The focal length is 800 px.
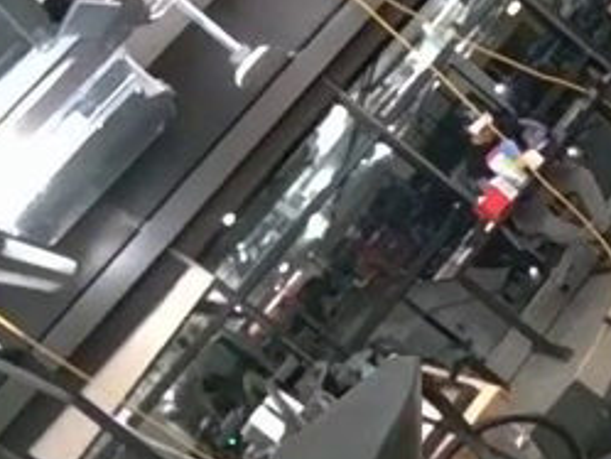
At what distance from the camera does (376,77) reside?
467.6 centimetres

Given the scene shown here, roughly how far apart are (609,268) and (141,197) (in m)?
2.703

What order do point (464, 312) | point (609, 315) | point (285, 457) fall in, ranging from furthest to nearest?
point (464, 312) > point (609, 315) > point (285, 457)

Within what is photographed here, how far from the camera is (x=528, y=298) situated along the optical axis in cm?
460.7

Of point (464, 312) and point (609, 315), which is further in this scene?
point (464, 312)

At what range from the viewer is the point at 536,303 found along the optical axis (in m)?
4.607

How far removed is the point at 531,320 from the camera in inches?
182.08

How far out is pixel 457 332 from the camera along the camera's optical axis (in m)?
4.526

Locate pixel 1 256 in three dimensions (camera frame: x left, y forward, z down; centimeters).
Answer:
(116.3, 345.1, 11.0)

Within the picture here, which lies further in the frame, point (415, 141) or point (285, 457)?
point (415, 141)

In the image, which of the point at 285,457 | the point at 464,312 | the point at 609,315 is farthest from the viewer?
the point at 464,312

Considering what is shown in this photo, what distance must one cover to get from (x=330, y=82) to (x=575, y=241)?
1.717 metres

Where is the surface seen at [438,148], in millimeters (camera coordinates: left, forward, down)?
(-778, 4618, -472)

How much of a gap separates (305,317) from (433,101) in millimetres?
1443

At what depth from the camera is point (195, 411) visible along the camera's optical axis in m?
4.555

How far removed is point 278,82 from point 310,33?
342 millimetres

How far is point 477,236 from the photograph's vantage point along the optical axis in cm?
447.2

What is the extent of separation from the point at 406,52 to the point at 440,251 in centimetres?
117.8

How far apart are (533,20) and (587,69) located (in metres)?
0.437

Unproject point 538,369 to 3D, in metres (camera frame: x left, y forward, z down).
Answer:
(-1.311, 4.344, 0.789)

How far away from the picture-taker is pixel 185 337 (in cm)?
462.1

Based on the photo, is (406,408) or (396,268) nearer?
(406,408)

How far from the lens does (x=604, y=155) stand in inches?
187.39
